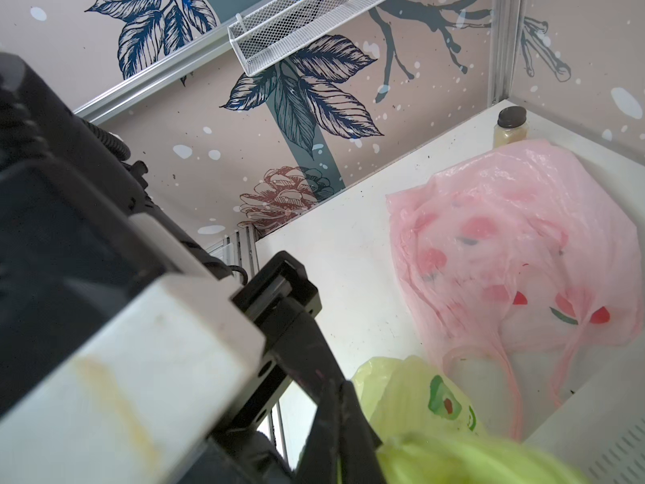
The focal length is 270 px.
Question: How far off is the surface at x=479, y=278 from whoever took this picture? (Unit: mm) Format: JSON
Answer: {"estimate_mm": 427}

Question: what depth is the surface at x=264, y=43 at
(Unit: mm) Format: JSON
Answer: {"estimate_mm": 463}

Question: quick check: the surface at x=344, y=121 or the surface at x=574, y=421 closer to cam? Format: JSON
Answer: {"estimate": "surface at x=574, y=421"}

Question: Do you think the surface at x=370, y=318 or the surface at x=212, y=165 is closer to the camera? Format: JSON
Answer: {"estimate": "surface at x=370, y=318"}

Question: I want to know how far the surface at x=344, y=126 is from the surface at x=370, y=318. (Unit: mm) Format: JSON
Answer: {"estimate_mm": 423}

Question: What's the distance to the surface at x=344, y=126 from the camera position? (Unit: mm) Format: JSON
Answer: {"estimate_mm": 648}

